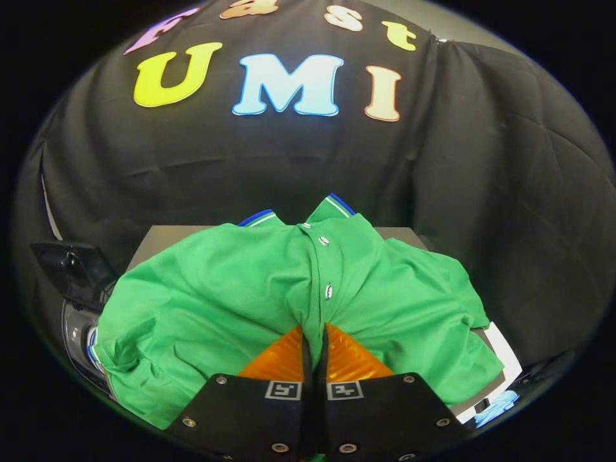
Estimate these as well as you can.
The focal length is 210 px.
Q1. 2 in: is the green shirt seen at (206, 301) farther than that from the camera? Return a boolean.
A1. true

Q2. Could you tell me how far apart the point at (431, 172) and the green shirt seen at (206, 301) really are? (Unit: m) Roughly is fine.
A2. 0.87 m

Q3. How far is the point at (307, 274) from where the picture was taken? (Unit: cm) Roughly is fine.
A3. 17 cm

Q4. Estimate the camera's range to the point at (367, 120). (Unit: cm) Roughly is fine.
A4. 64 cm

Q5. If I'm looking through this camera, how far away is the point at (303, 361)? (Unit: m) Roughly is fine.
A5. 0.09 m

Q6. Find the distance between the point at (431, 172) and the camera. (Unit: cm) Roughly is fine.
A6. 70 cm

